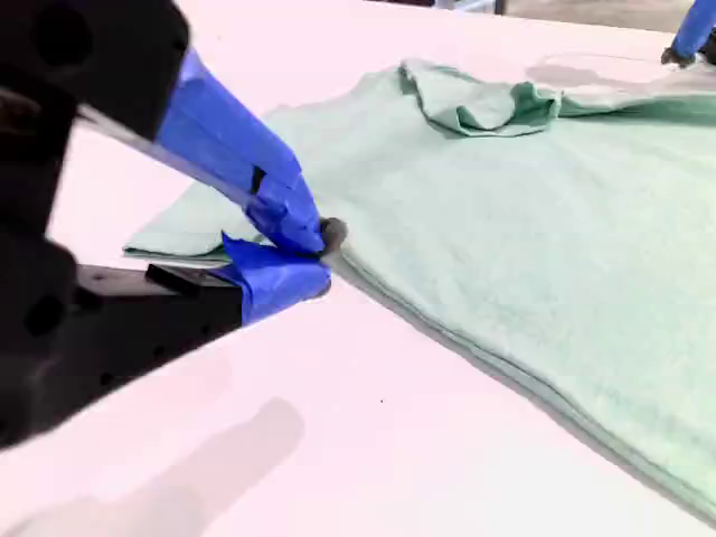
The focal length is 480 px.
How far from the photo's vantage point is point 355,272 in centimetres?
18.5

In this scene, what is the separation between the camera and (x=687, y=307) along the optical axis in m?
0.166

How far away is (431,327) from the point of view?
0.538ft

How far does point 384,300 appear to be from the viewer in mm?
174

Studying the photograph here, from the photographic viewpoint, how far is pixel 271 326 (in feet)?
0.542
